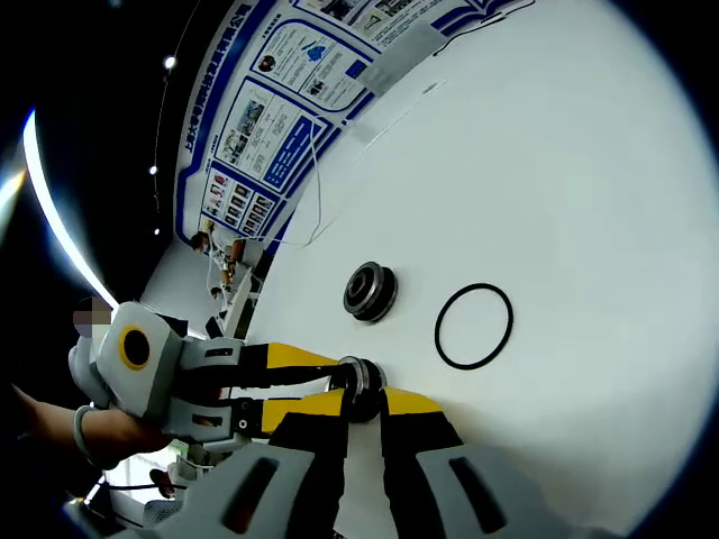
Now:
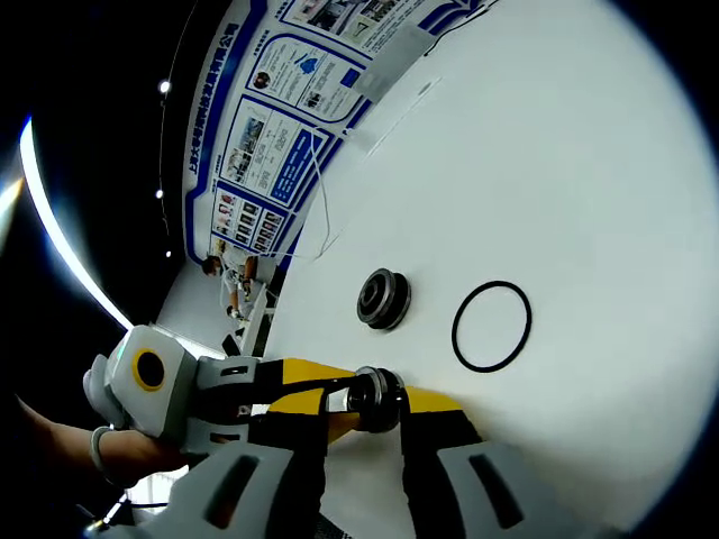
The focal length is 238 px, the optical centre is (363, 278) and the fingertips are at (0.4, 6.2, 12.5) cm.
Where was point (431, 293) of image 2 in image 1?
[417, 289]
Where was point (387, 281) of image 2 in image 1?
[375, 274]
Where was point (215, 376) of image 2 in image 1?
[199, 357]
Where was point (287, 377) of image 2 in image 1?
[271, 362]
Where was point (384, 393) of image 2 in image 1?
[365, 383]
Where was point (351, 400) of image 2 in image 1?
[332, 388]
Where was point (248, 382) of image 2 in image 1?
[233, 364]
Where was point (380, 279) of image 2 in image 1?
[368, 271]
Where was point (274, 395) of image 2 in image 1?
[259, 378]
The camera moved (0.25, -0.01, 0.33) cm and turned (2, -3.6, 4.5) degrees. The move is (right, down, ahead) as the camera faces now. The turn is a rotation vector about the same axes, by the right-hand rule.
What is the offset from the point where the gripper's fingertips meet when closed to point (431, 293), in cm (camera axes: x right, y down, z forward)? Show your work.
Match in image 1: (417, 289)
Lens distortion: small
Corrected for the turn = (417, 289) rotated by (-2, 3.6, -4.5) degrees = (434, 293)
Disparity in x = 434 - 431 = 3 px, too small to triangulate
Depth ~ 14.6 cm
Right of the camera ~ 4.3 cm
Down from the camera ~ 1.0 cm
Offset = (right, down, depth) - fingertips = (4.3, 1.0, 14.6) - (0.4, 6.2, 12.5) = (3.9, -5.2, 2.1) cm
Between the fingers? no
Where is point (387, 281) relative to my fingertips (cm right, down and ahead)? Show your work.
Match in image 1: (375, 274)
Lens distortion: small
Corrected for the turn = (375, 274) rotated by (-2, 3.6, -4.5) degrees = (390, 281)
Disparity in x = 390 - 387 = 3 px, too small to triangulate
Depth ~ 16.1 cm
Right of the camera = (x - centre x) * depth / focal length = (387 - 363) * 16.1 / 238 = 1.6 cm
Down from the camera = (y - centre y) * depth / focal length = (281 - 278) * 16.1 / 238 = 0.2 cm
Offset = (right, down, depth) - fingertips = (1.6, 0.2, 16.1) - (0.4, 6.2, 12.5) = (1.2, -6.0, 3.6) cm
Between the fingers? no
